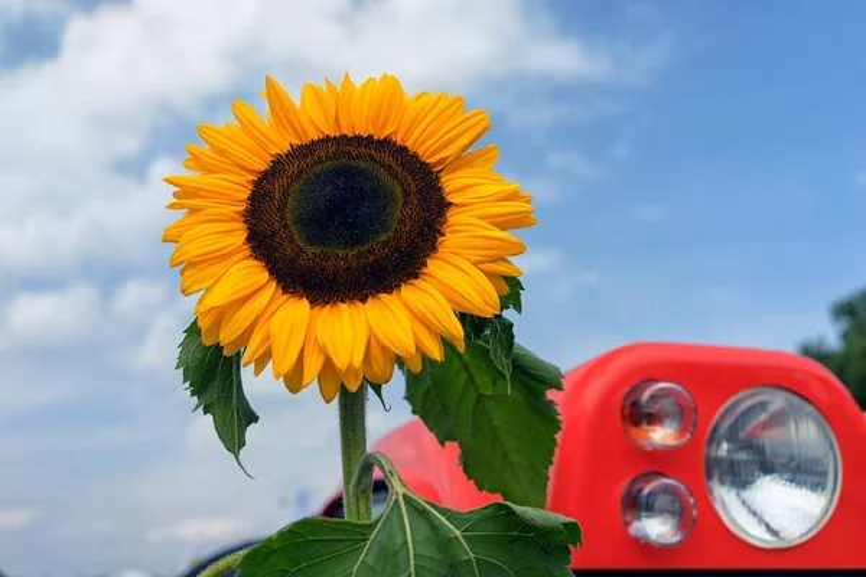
From the lens, the sunflower stem at (354, 450) is about seven hundred seventy-one millimetres away.
Looking through the camera, the sunflower is about seven hundred fifty-six millimetres away.
The scene depth at the green leaf at (492, 417) is nine hundred twenty-six millimetres.
From the viewpoint of this photo, the yellow petal at (482, 245) is seven hundred forty-six millimetres away.
The range from the camera to the dark brown flower center is seven hundred fifty-eight millimetres.
From the green leaf at (492, 417) to the sunflower stem at (354, 450) it is one hundred seventy-one millimetres.
